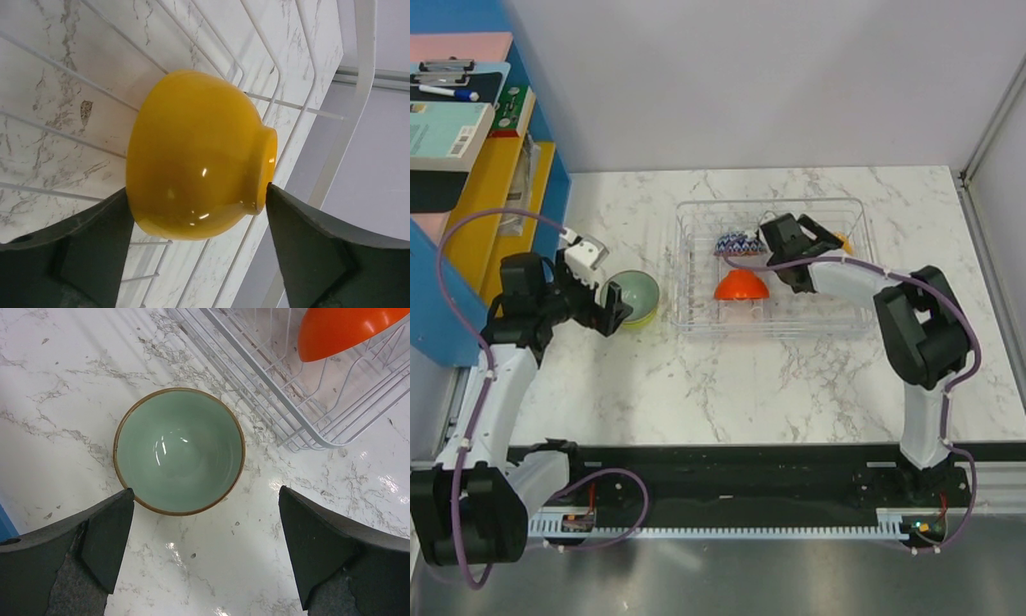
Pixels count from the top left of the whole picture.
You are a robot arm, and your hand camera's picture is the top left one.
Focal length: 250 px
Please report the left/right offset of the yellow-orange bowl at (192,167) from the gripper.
left: 3 millimetres

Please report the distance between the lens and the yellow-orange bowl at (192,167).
112 millimetres

